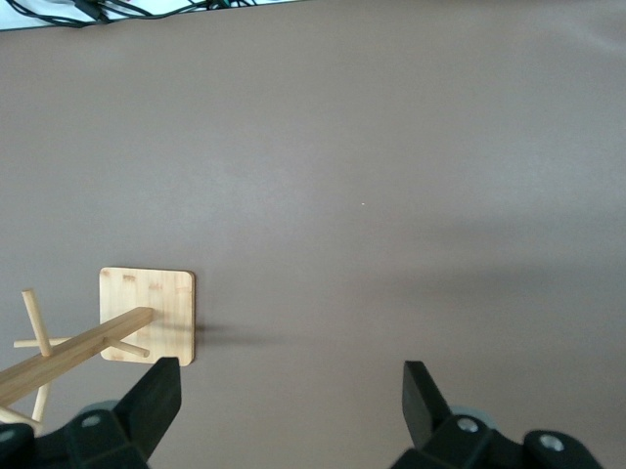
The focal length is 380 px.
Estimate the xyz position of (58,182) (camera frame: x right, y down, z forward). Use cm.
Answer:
(-43.0, -9.4, 62.7)

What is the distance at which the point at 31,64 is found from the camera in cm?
61.5

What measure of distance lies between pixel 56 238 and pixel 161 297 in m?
0.21

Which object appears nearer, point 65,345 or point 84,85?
point 65,345

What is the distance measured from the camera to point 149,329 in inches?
24.62

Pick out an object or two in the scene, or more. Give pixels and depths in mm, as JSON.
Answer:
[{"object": "stand", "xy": [147, 313], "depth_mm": 609}]

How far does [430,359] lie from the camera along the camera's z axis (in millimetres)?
598

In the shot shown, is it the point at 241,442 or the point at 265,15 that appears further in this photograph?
the point at 241,442

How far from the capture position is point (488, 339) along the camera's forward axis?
588mm

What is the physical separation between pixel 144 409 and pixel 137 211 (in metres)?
0.56

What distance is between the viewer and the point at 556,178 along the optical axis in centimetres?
56.2

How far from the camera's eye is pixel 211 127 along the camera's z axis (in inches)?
23.58

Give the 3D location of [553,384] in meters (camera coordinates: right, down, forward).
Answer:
(0.368, 0.227, 0.584)

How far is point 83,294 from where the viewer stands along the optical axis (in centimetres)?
63.9

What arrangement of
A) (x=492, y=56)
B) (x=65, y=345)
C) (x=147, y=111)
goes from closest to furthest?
(x=65, y=345) → (x=492, y=56) → (x=147, y=111)

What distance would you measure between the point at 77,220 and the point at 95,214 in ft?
0.11

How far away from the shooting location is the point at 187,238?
617 millimetres

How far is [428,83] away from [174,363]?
0.55 meters
